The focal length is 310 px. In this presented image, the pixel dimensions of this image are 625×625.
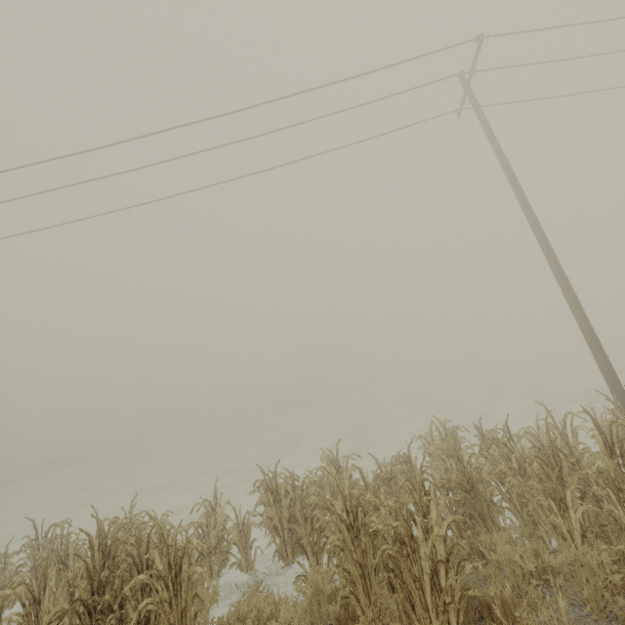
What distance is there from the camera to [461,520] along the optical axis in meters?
5.21

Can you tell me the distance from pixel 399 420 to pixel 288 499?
16.7 meters

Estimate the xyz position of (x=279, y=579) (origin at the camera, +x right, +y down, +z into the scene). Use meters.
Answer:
(-0.65, 5.29, 6.19)

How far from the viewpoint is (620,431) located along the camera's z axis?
6.38 metres

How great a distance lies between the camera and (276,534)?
6.21 meters

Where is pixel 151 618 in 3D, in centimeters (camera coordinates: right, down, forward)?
(-179, 341, 348)

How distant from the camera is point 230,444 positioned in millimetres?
30000

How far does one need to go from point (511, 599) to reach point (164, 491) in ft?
60.8

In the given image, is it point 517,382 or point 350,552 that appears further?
point 517,382

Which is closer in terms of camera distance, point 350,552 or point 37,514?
point 350,552

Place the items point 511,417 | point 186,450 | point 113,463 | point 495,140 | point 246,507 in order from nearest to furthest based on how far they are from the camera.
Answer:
point 495,140
point 246,507
point 511,417
point 186,450
point 113,463

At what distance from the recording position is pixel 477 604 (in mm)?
3883

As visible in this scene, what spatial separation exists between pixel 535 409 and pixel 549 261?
897cm

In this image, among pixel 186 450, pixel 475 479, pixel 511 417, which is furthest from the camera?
pixel 186 450

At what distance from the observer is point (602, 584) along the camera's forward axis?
3.28 m

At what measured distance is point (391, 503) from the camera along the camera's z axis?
376 cm

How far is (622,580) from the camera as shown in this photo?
11.4ft

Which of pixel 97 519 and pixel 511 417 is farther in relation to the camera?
pixel 511 417

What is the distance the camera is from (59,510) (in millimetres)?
19422
